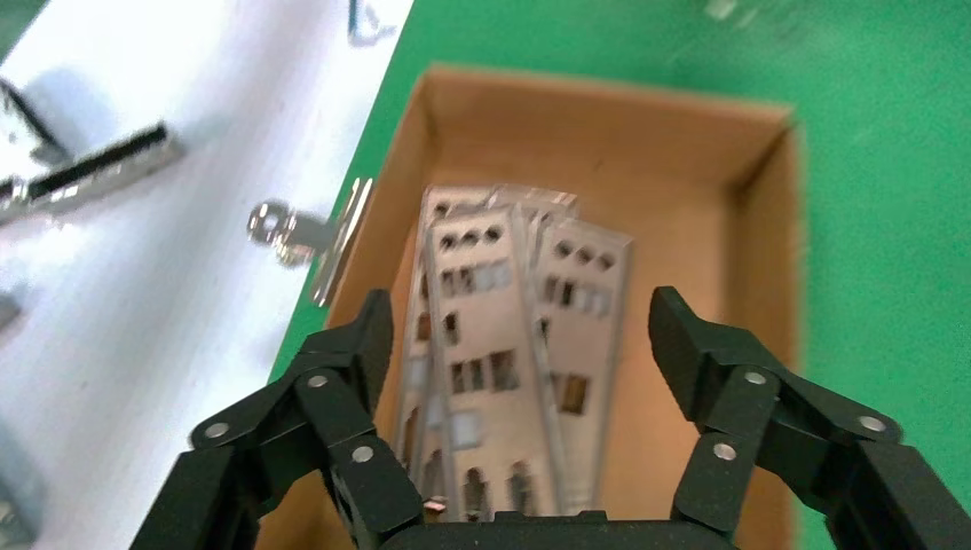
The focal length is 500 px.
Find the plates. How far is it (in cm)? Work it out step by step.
Position in the image: (492, 345)
Edge pixels: (406, 345), (614, 370)
Apparent span = sqrt((614 - 406)^2 + (370 - 345)^2) = 209 px
Actual span: about 9.9 cm
Distance = focal length * actual span / apparent span = 500 * 9.9 / 209 = 23.7 cm
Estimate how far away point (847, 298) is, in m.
0.24
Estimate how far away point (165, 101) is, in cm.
47.9
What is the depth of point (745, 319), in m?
0.23
